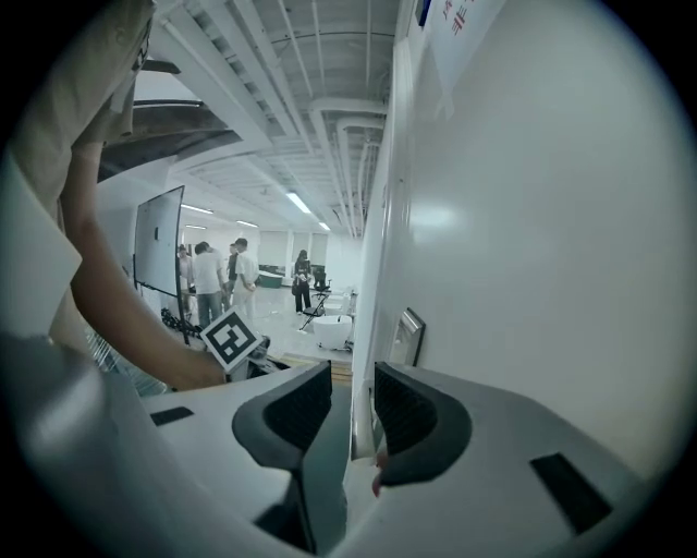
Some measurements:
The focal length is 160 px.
extra camera distance pixel 449,167 compared to pixel 479,270 - 40 millimetres.
camera range to pixel 389,381 - 85 millimetres.
camera depth of pixel 221,264 - 2175 millimetres.
closer to camera (pixel 435,347 vs pixel 480,161) - Pixel 480,161.
pixel 396,136 observed depth - 319 millimetres.
distance pixel 389,381 to pixel 435,347 - 89 millimetres.
